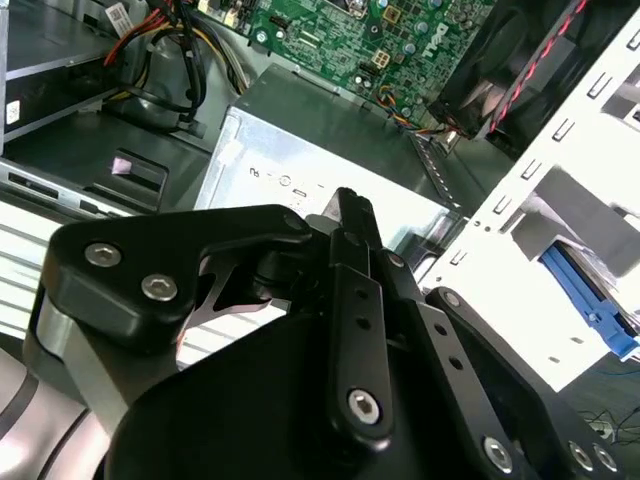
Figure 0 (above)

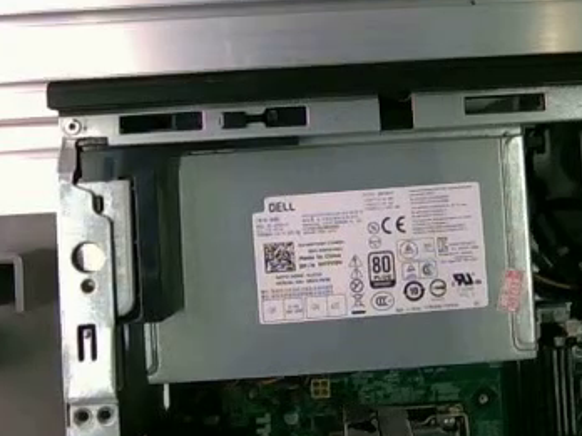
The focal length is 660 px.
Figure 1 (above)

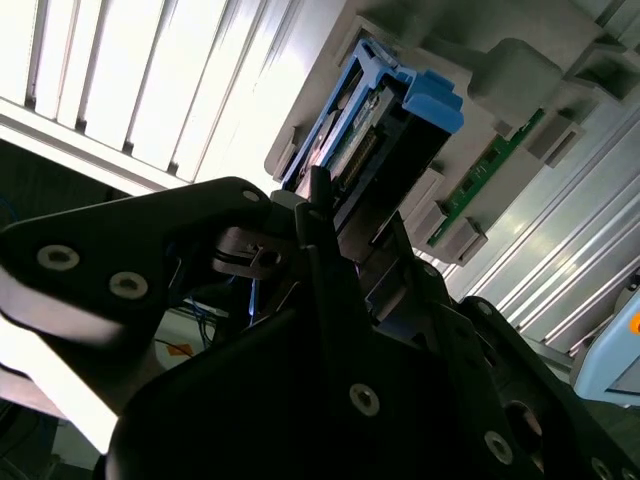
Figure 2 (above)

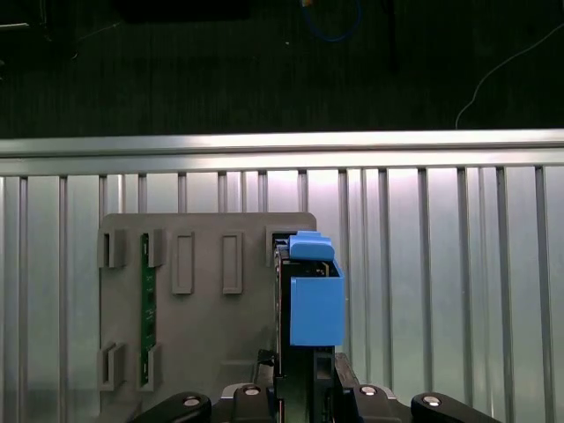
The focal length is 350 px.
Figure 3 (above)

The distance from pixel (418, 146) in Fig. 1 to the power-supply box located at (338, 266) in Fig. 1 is 49mm.
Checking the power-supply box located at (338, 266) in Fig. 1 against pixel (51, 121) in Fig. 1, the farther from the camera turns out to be pixel (51, 121) in Fig. 1.
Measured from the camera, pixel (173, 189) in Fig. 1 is 223mm away.
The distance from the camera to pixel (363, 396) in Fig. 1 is 364mm.
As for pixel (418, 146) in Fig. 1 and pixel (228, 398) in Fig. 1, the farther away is pixel (228, 398) in Fig. 1.
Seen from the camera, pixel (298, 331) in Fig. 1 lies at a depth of 225mm.
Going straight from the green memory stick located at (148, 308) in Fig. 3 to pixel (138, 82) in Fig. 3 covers 1078mm.
